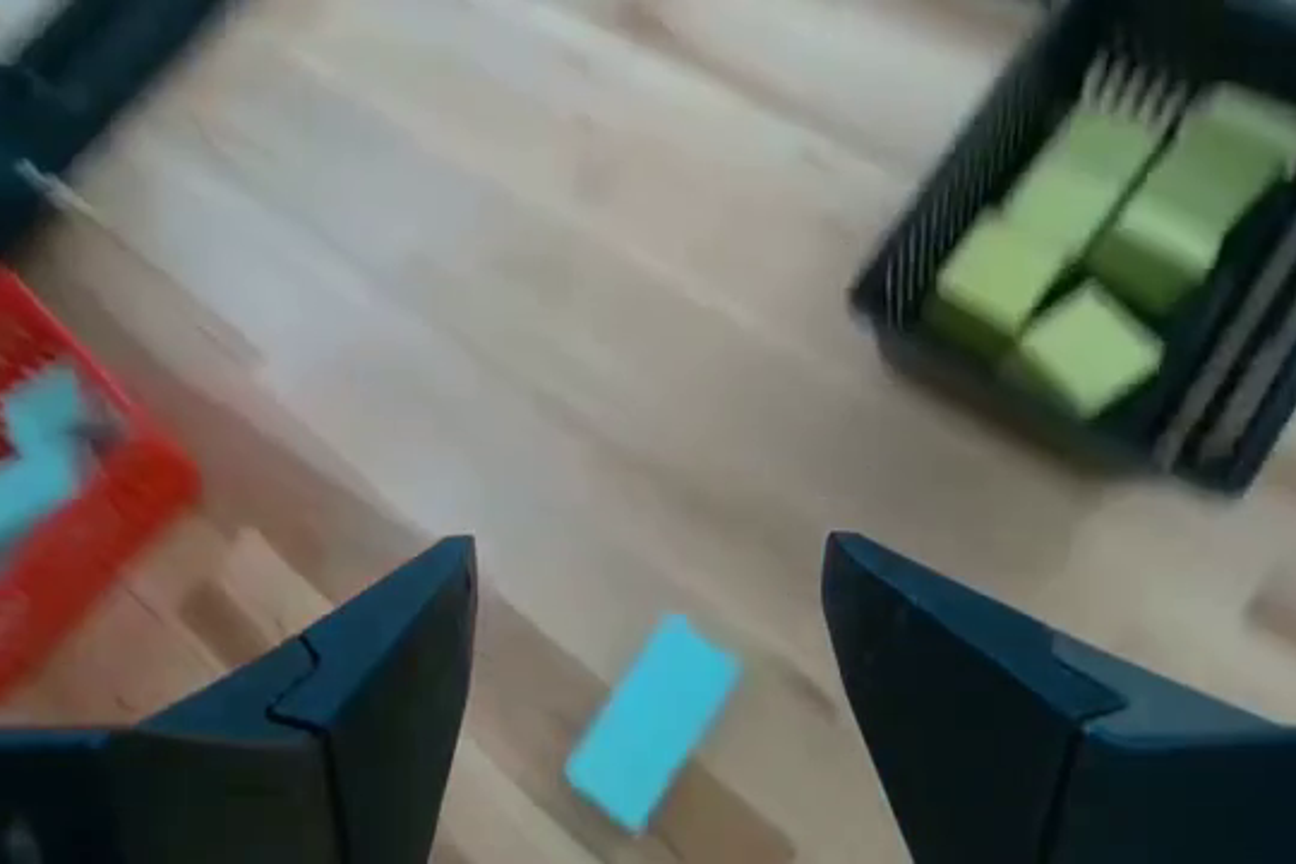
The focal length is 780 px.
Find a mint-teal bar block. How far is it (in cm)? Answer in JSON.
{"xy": [663, 706], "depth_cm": 24.8}
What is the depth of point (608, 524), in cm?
28.5
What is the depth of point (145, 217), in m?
0.381
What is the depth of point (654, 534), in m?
0.280
